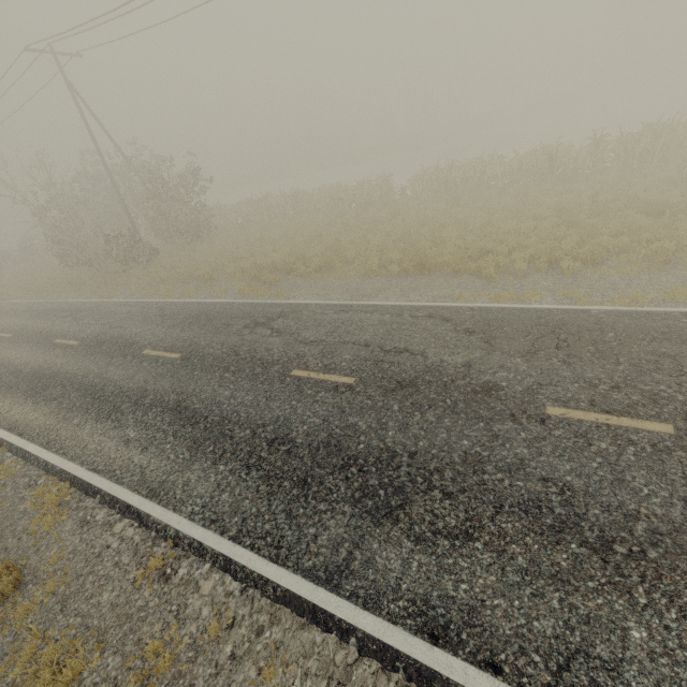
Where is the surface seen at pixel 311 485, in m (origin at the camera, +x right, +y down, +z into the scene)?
(-0.49, 2.21, 5.34)

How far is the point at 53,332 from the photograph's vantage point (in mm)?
14586

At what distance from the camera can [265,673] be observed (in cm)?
369

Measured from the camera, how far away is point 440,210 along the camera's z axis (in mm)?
17203

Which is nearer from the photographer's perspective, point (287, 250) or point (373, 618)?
point (373, 618)

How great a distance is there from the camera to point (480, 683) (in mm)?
3205

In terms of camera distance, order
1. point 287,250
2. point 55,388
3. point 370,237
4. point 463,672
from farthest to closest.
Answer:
1. point 287,250
2. point 370,237
3. point 55,388
4. point 463,672

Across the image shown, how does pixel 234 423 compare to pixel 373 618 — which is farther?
pixel 234 423

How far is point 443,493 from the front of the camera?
4734 mm

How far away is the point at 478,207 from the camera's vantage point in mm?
16297

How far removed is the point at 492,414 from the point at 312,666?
4.08 m

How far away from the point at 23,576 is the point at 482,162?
24327mm

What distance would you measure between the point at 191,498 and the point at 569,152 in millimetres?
23748

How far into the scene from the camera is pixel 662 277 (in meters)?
8.31

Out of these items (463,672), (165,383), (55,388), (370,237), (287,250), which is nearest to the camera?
(463,672)

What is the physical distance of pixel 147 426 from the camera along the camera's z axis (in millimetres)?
7578

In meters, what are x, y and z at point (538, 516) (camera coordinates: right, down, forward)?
(2.39, 2.12, 4.21)

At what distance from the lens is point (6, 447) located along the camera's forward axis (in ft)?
27.7

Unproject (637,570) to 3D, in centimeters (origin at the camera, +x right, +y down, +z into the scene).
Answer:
(305, 236, 357)

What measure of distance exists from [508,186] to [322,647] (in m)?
20.5

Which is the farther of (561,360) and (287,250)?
(287,250)

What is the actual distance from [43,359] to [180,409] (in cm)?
838
